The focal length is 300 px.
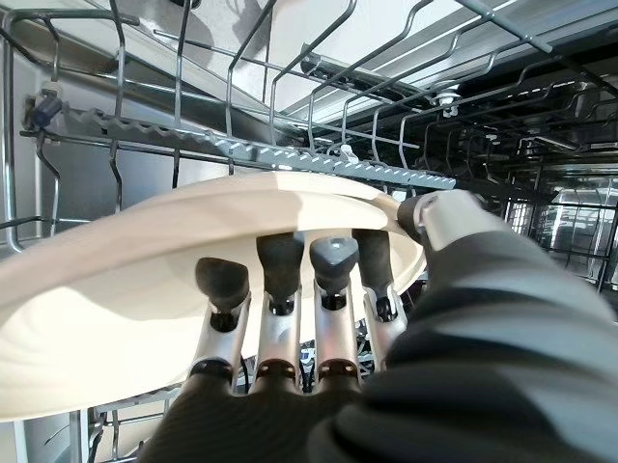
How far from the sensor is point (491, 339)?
5.1cm

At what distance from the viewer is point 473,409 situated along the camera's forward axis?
0.047 m

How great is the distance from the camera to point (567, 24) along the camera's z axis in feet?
0.639

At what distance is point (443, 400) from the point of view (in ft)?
0.160
